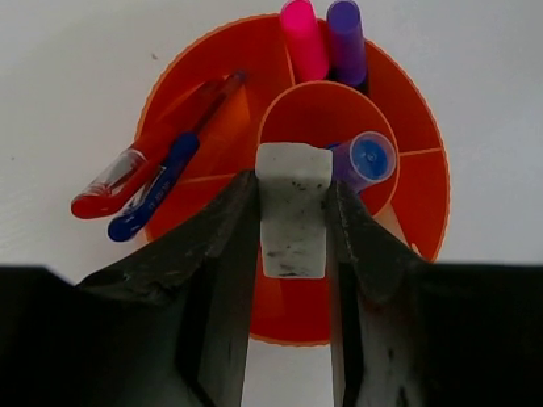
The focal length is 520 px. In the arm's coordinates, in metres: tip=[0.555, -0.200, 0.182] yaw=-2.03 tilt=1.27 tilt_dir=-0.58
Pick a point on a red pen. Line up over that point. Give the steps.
Red pen: pixel (109, 196)
Going straight down, the gripper lands at: (291, 188)
Gap right in the picture ≈ -0.049 m
Gap up in the picture ≈ -0.001 m
Picture right, in the arm's axes = (cos(yaw), sin(yaw)) = (cos(-2.03), sin(-2.03)) = (-0.443, -0.896)
Picture up, in the arm's axes = (-sin(yaw), cos(yaw)) = (0.896, -0.443)
Move = gap right × picture right + gap up × picture up = -0.049 × (-0.443, -0.896) + (-0.001) × (0.896, -0.443) = (0.021, 0.044) m
Target = tip + move = (0.555, -0.200) + (0.021, 0.044) = (0.576, -0.156) m
Length of the move = √(0.021² + 0.044²) = 0.049 m
Already lined up (within 0.02 m)? 0.049 ≥ 0.02, so no
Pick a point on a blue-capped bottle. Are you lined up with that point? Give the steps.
Blue-capped bottle: pixel (368, 159)
Going straight down, the gripper lands at: (291, 188)
Gap right in the picture ≈ 0.028 m
Gap up in the picture ≈ 0.014 m
Picture right, in the arm's axes = (cos(yaw), sin(yaw)) = (cos(-2.03), sin(-2.03)) = (-0.443, -0.896)
Picture up, in the arm's axes = (-sin(yaw), cos(yaw)) = (0.896, -0.443)
Move = gap right × picture right + gap up × picture up = 0.028 × (-0.443, -0.896) + 0.014 × (0.896, -0.443) = (0.000, -0.031) m
Target = tip + move = (0.555, -0.200) + (0.000, -0.031) = (0.555, -0.231) m
Length of the move = √(0.000² + (-0.031)²) = 0.031 m
Lined up (within 0.02 m)? 0.031 ≥ 0.02, so no
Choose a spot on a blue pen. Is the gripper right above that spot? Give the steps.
Blue pen: pixel (155, 192)
Going straight down, the gripper lands at: (291, 188)
Gap right in the picture ≈ -0.034 m
Gap up in the picture ≈ 0.006 m
Picture right, in the arm's axes = (cos(yaw), sin(yaw)) = (cos(-2.03), sin(-2.03)) = (-0.443, -0.896)
Picture up, in the arm's axes = (-sin(yaw), cos(yaw)) = (0.896, -0.443)
Move = gap right × picture right + gap up × picture up = -0.034 × (-0.443, -0.896) + 0.006 × (0.896, -0.443) = (0.020, 0.028) m
Target = tip + move = (0.555, -0.200) + (0.020, 0.028) = (0.575, -0.172) m
Length of the move = √(0.020² + 0.028²) = 0.034 m
Lined up (within 0.02 m)? 0.034 ≥ 0.02, so no
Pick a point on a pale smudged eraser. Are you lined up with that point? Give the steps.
Pale smudged eraser: pixel (292, 218)
Going straight down, the gripper lands at: (291, 188)
Gap right in the picture ≈ 0.003 m
Gap up in the picture ≈ -0.008 m
Picture right, in the arm's axes = (cos(yaw), sin(yaw)) = (cos(-2.03), sin(-2.03)) = (-0.443, -0.896)
Picture up, in the arm's axes = (-sin(yaw), cos(yaw)) = (0.896, -0.443)
Move = gap right × picture right + gap up × picture up = 0.003 × (-0.443, -0.896) + (-0.008) × (0.896, -0.443) = (-0.008, 0.001) m
Target = tip + move = (0.555, -0.200) + (-0.008, 0.001) = (0.547, -0.199) m
Length of the move = √((-0.008)² + 0.001²) = 0.008 m
Lined up (within 0.02 m)? 0.008 < 0.02, so yes
